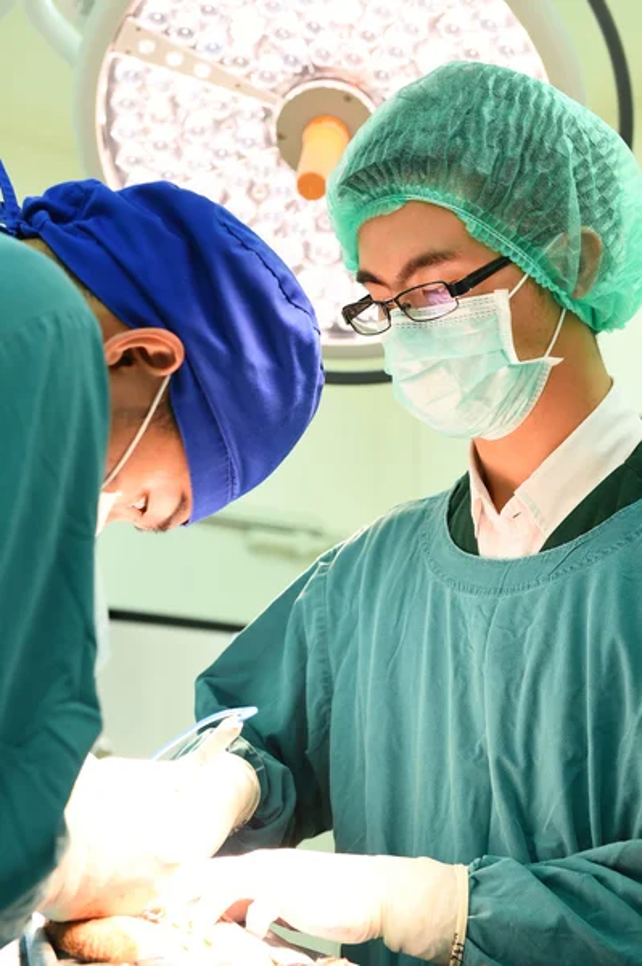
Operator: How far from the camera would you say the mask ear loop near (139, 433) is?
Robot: Close to 4.2 ft.
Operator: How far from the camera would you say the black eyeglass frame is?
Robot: Close to 5.1 ft.
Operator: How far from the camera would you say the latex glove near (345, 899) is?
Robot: Close to 4.6 ft.
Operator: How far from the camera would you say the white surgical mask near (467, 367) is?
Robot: Close to 5.0 ft.
